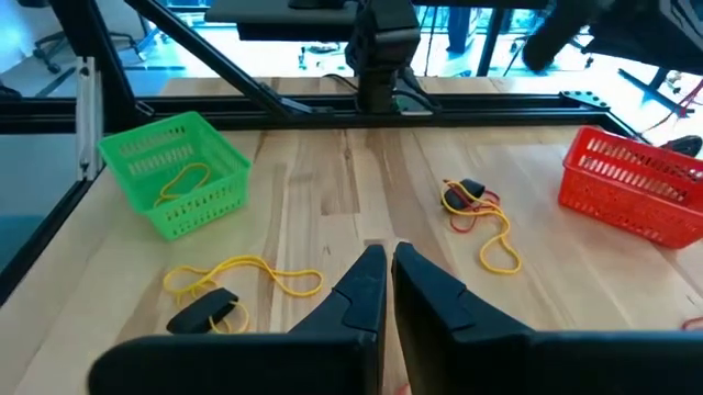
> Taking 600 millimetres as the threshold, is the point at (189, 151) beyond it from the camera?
no
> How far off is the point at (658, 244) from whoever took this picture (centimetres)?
38.0 centimetres
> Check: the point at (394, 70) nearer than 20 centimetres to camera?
no
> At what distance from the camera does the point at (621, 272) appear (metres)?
0.350 metres
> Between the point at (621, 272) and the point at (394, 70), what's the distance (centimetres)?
35.8 centimetres
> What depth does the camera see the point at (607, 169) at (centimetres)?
45.4 centimetres
